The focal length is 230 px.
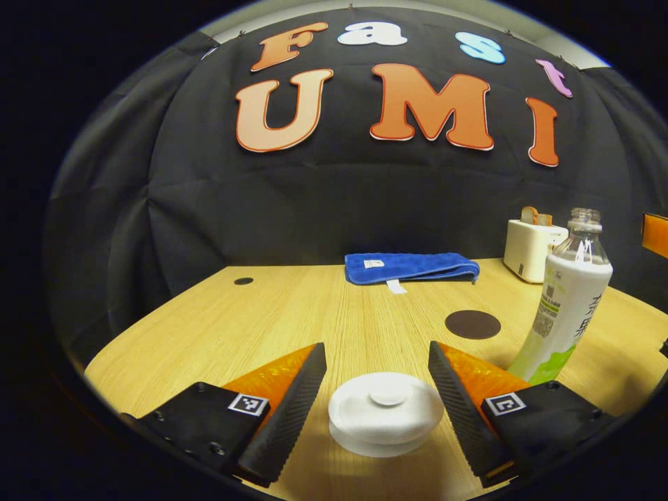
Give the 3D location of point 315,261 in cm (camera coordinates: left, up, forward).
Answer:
(5.9, -4.0, 69.6)

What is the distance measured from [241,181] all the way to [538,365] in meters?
0.779

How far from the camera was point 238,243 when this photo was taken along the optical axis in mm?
693

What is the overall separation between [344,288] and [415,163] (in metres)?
0.423

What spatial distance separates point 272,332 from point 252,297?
0.176 m

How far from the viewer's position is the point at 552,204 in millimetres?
460

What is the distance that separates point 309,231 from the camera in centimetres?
65.8

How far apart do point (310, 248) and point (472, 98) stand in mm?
728

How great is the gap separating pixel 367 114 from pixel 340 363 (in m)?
0.650

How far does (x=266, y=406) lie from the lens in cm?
6.9

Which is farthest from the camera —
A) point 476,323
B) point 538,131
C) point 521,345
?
point 538,131

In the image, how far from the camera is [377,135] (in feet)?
1.717

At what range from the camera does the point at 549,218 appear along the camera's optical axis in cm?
37.3

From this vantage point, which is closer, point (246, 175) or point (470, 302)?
point (470, 302)

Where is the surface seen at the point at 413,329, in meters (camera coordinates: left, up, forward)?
(-0.126, -0.148, 0.326)

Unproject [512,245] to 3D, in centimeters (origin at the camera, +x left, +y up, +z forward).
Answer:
(-49.4, 1.7, 47.7)

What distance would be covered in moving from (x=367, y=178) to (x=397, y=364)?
0.515 m

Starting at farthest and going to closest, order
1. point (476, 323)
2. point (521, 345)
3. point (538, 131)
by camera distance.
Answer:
point (538, 131) > point (476, 323) > point (521, 345)

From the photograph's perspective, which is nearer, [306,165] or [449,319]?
[449,319]

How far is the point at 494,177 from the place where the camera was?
486 millimetres

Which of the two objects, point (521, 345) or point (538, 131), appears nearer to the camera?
point (521, 345)

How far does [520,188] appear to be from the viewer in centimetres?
47.4

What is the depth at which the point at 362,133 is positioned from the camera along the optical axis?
0.530 metres
